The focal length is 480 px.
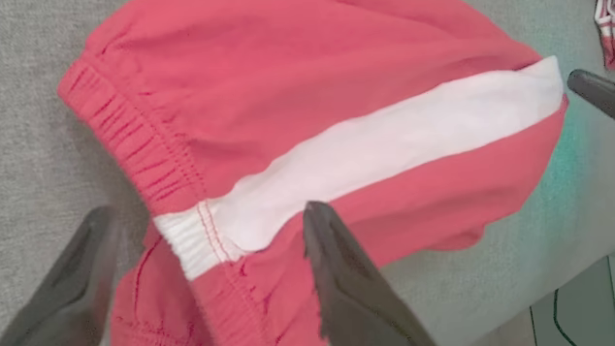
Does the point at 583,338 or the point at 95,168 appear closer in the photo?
the point at 95,168

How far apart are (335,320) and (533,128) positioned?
0.20 meters

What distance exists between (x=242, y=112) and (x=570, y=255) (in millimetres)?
386

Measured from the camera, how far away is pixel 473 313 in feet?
1.11

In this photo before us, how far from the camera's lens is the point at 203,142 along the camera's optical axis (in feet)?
0.43

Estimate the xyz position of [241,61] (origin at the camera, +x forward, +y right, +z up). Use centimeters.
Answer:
(15.9, -2.2, 3.8)

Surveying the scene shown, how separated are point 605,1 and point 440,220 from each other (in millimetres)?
353

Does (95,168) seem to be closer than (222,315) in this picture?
No

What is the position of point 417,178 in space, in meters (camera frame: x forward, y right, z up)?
(0.185, 0.039, -0.002)

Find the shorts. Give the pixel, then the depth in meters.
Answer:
(327,69), 0.162 meters

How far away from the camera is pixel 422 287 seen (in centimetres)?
29.0

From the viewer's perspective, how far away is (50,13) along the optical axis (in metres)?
0.15

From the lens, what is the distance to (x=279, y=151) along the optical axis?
6.26 inches

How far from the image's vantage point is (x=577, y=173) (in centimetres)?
42.2

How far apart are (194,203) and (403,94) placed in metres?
0.11

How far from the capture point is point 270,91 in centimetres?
14.5

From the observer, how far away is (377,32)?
194 millimetres

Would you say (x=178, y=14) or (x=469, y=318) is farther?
(x=469, y=318)
